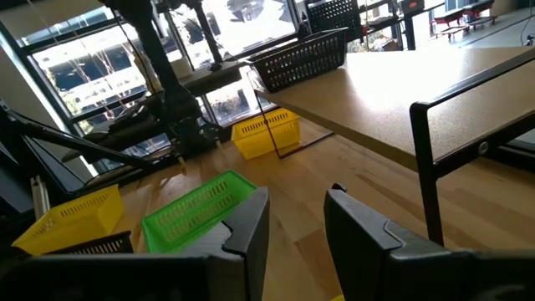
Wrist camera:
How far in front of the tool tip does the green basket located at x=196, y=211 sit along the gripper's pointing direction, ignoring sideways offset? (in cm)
26.4cm.

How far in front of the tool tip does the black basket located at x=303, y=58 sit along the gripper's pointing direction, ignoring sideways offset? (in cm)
35.5cm.

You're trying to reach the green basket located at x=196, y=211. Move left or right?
Left.

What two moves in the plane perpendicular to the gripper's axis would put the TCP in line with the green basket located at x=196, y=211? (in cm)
Left 12.8cm, down 18.0cm.

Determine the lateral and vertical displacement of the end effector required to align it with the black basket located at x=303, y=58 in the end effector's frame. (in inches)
Right 1.5in, up 1.7in.

